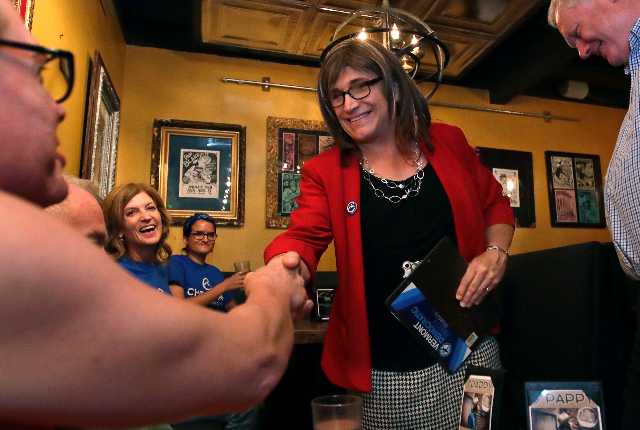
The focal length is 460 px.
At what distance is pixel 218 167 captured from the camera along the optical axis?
13.6 feet

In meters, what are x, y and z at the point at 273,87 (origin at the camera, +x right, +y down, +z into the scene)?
(-0.45, -1.25, 4.45)

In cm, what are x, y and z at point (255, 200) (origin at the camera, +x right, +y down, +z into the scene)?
(-60, -14, 424)

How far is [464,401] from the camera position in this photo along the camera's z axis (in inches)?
37.4

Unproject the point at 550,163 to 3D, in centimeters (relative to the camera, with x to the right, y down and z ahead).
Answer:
(257, -58, 509)

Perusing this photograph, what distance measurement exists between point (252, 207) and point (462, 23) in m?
2.42

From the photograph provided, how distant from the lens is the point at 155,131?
404cm

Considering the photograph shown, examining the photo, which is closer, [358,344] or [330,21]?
[358,344]

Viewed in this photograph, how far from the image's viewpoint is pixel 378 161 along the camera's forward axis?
55.0 inches

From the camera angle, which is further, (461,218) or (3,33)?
(461,218)

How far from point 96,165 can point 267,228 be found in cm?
163

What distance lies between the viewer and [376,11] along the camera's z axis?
7.92 ft

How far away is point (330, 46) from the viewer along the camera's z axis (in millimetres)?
2158

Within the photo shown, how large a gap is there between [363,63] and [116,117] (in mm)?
2857

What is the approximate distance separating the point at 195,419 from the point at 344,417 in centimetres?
152

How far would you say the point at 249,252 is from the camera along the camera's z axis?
4.15m

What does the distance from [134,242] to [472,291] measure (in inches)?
73.0

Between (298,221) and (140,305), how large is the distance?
87 cm

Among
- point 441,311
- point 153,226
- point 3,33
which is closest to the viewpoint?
point 3,33

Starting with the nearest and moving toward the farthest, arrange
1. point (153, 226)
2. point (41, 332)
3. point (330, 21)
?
point (41, 332) < point (153, 226) < point (330, 21)

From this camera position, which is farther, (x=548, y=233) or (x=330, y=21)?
(x=548, y=233)

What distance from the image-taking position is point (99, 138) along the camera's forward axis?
10.1 ft

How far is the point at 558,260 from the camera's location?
2.12 metres
